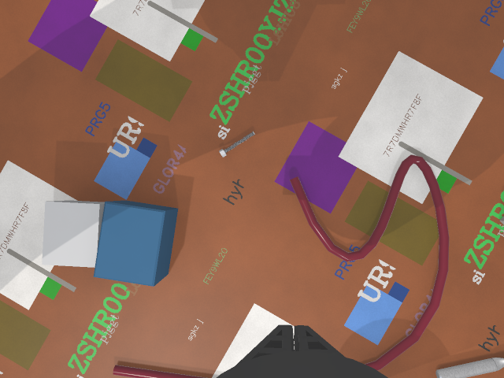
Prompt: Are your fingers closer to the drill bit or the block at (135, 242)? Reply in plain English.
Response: Should be the block.

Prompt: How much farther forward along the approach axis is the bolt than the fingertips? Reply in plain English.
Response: Roughly 12.4 centimetres ahead of the tips.

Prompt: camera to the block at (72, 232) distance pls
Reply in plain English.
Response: About 25.4 centimetres from the camera.

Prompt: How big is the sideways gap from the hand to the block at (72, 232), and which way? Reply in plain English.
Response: 13.4 centimetres to the left, roughly.

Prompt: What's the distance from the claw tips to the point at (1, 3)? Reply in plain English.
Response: Approximately 29.9 centimetres.

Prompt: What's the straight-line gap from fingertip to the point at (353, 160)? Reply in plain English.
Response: Roughly 14.3 centimetres.

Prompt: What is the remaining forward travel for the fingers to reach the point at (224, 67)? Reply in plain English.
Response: 14.3 centimetres.

